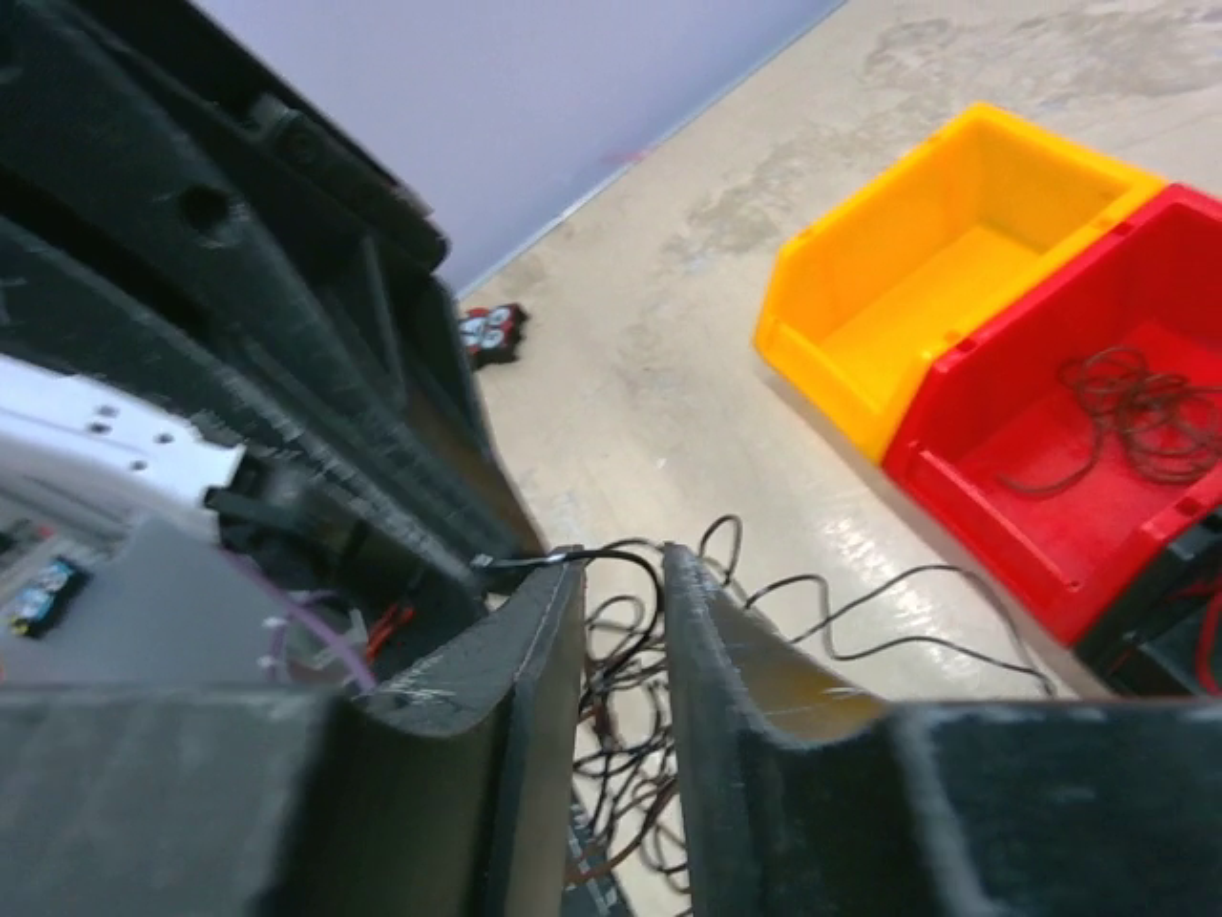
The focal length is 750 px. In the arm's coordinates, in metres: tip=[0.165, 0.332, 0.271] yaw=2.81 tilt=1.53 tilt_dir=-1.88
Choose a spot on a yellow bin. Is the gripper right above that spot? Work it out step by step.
Yellow bin: pixel (995, 201)
Where the gripper would land: (862, 818)
Offset right in the picture ~ 0.146 m
Offset up in the picture ~ 0.318 m
Picture right, in the arm's axes = (cos(yaw), sin(yaw)) = (cos(2.81), sin(2.81)) = (-0.946, 0.326)
Picture up, in the arm's axes = (-sin(yaw), cos(yaw)) = (-0.326, -0.946)
Move = offset right * picture right + offset up * picture up = 0.146 * (-0.946, 0.326) + 0.318 * (-0.326, -0.946) = (-0.242, -0.253) m
New position = tip + move = (0.165, 0.332) + (-0.242, -0.253) = (-0.077, 0.079) m
Length of the move = sqrt((-0.242)**2 + (-0.253)**2) = 0.350 m
Lined up (within 0.02 m)? 0.350 >= 0.02, so no
